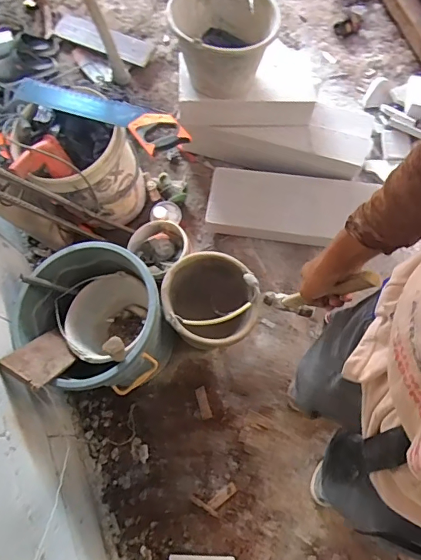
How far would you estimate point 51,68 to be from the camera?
68.18 inches

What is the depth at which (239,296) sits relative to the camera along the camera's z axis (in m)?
1.37

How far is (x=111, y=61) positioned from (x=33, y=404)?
1.23 m

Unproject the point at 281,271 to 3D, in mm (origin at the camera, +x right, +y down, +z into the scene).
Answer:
(241, -28, 1530)

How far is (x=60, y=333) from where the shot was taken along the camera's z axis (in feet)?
3.97

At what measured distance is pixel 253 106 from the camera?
1.35m

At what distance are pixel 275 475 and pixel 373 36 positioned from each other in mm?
1742

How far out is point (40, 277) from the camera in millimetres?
1215

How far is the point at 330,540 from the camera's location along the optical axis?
1.24 metres

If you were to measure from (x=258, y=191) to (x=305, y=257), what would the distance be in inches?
10.90

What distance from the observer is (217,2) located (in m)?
1.24

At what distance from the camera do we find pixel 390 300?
0.41 metres

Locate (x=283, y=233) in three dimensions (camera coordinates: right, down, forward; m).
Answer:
(0.244, -0.155, 1.512)

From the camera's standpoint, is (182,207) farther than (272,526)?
Yes

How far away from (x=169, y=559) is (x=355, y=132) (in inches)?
54.89

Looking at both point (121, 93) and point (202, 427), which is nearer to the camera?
point (202, 427)

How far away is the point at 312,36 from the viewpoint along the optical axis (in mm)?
1833

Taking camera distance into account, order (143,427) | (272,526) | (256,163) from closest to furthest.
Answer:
1. (272,526)
2. (143,427)
3. (256,163)

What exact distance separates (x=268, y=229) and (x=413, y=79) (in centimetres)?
86.8

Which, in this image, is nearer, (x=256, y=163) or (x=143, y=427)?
(x=143, y=427)

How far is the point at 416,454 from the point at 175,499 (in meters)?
1.20

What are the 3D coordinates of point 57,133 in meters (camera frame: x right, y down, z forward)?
(-0.436, -0.418, 1.303)

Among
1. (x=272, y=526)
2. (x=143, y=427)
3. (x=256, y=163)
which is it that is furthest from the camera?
(x=256, y=163)
